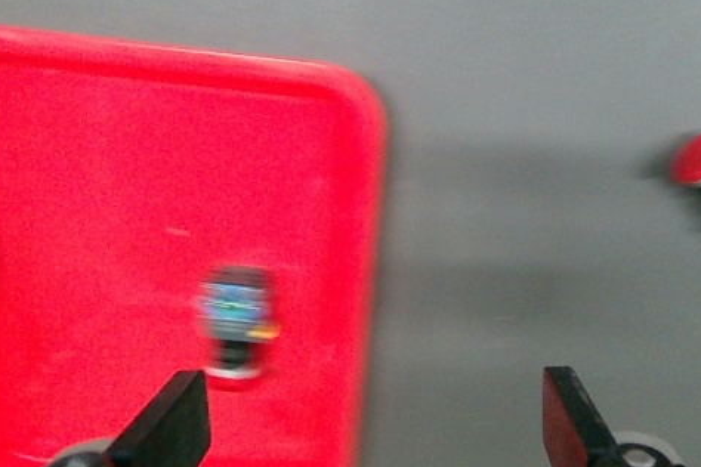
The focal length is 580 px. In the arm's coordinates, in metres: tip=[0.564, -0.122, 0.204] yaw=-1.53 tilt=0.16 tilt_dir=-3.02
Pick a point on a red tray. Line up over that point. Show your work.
Red tray: pixel (71, 200)
Where the gripper would land: (393, 208)
Gap right in the picture ≈ -0.203 m
Gap up in the picture ≈ 0.010 m
Picture right, in the arm's axes = (cos(yaw), sin(yaw)) = (cos(-1.53), sin(-1.53)) = (0.041, -0.999)
Picture up, in the arm's axes = (-sin(yaw), cos(yaw)) = (0.999, 0.041)
Move = gap right × picture right + gap up × picture up = -0.203 × (0.041, -0.999) + 0.010 × (0.999, 0.041) = (0.002, 0.203) m
New position = tip + move = (0.564, -0.122) + (0.002, 0.203) = (0.566, 0.081) m
Length of the move = √(0.002² + 0.203²) = 0.203 m
Lined up before the move (within 0.02 m)? 0.203 ≥ 0.02, so no
